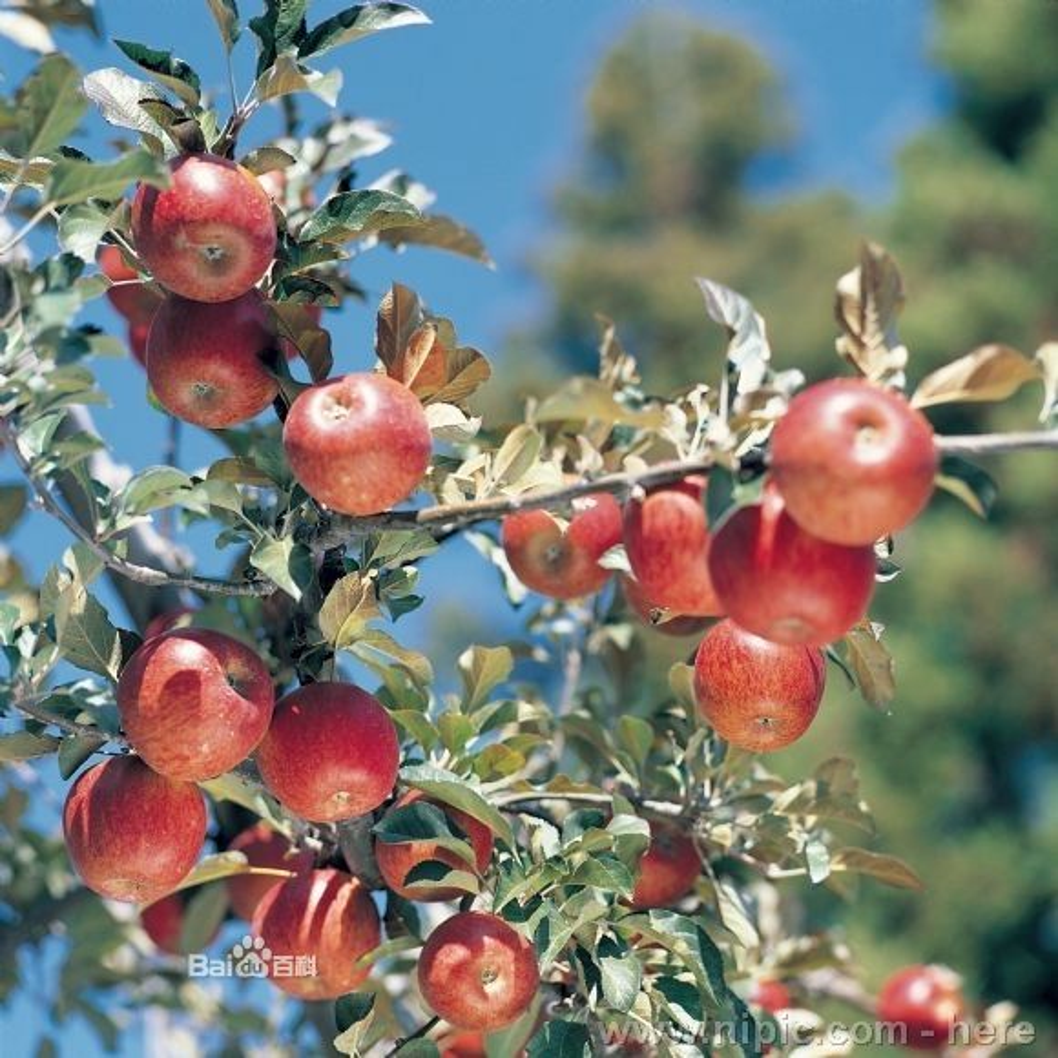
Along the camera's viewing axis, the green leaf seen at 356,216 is one thousand three hundred seventy-one millimetres out.
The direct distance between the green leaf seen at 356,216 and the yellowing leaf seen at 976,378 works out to three hundred ninety-four millimetres.
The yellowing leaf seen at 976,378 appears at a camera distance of one thousand one hundred fifty-nine millimetres.
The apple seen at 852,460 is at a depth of one thousand ninety-six millimetres.
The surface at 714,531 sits one thousand one hundred sixty-two millimetres from the camera.
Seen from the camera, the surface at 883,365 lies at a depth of one thousand one hundred ninety-seven millimetres.
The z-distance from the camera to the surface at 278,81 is one thousand three hundred forty-three millimetres.
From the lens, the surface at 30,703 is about one thousand three hundred thirty-one millimetres away.
